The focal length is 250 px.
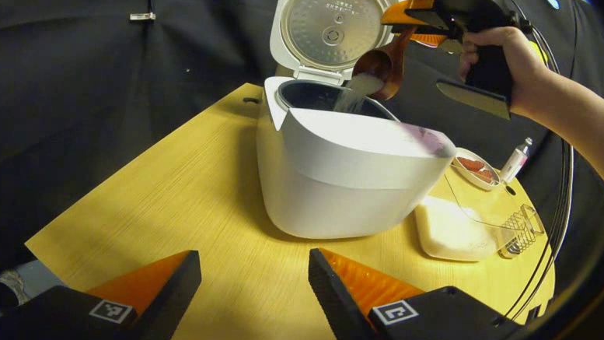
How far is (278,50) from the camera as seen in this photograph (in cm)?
40.0

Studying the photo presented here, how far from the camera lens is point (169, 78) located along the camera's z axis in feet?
2.410

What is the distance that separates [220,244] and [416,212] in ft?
1.130

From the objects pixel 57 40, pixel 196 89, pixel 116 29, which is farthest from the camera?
pixel 196 89

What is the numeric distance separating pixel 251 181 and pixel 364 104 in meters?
0.266

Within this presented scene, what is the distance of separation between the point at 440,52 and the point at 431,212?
2.070ft

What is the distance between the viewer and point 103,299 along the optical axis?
70mm

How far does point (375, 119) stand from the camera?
259mm

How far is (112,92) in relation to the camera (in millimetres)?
600

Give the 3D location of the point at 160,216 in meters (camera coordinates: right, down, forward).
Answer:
(-0.188, 0.078, 0.294)

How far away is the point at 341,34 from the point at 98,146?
845 mm

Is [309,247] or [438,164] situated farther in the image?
[309,247]

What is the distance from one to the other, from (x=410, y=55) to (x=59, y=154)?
1.192m

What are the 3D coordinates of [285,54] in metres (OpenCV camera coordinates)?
(-0.022, -0.238, 0.408)

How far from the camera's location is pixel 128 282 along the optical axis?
0.091 metres

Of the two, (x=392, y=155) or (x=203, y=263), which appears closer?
(x=392, y=155)

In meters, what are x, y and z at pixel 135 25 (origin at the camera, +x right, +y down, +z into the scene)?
(-0.517, -0.527, 0.535)

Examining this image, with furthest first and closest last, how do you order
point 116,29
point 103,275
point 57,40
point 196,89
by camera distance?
point 196,89, point 116,29, point 57,40, point 103,275

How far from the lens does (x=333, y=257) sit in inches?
5.58

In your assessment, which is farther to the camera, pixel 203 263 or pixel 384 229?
pixel 384 229

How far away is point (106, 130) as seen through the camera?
2.116 ft

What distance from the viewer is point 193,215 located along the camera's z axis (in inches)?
12.46

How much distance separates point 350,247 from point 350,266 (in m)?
0.238
